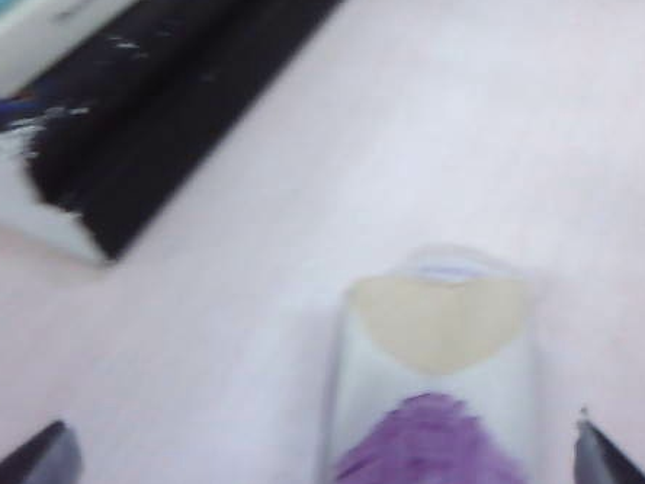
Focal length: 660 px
How far in front of the end effector tip, along its axis, is the packet, in centimetres? Leave out the unit.
Answer: 5.1
How far laterally do the gripper fingers have to travel to be aligned with the packet, in centimetres? Leave out the unit. Use signs: + is right.
Answer: +2.1
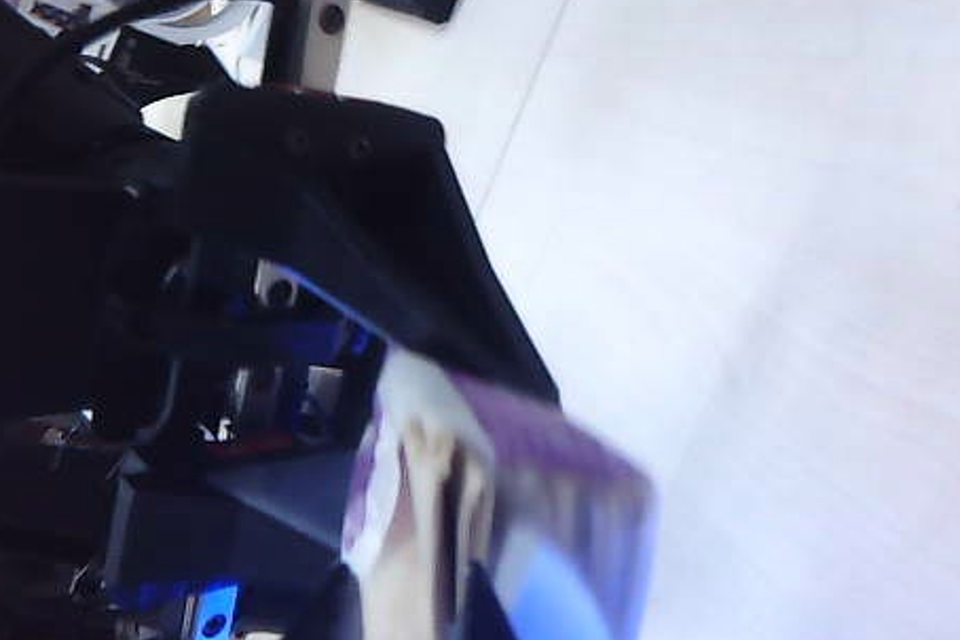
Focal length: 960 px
How far in front of the end effector tip, along its axis, is the tissue near (434, 514), in centimetres? Leave out the unit.
Answer: 1.2
